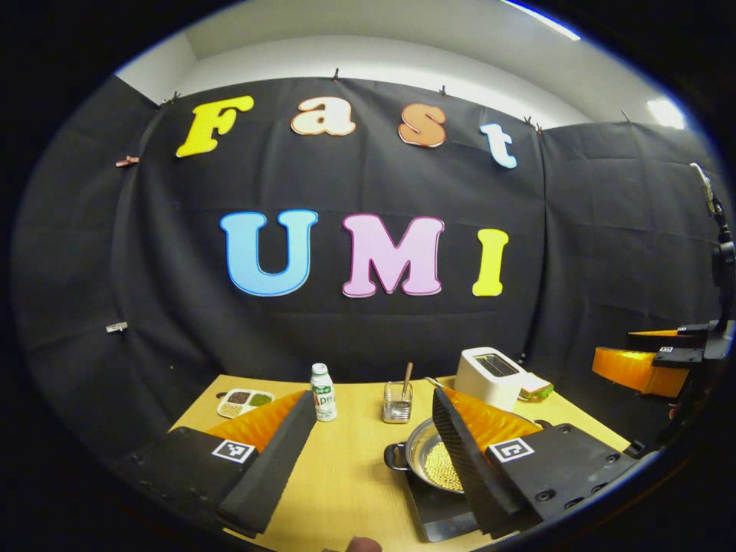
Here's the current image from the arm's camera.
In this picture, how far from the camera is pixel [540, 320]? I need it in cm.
98.7 centimeters
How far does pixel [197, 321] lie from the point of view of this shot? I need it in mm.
728 millimeters
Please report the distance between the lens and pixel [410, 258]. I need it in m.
0.875 meters
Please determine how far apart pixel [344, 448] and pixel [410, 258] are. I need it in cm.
71.9 centimeters
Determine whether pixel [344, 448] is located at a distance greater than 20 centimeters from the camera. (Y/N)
Y
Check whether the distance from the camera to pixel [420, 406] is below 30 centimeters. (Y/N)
N
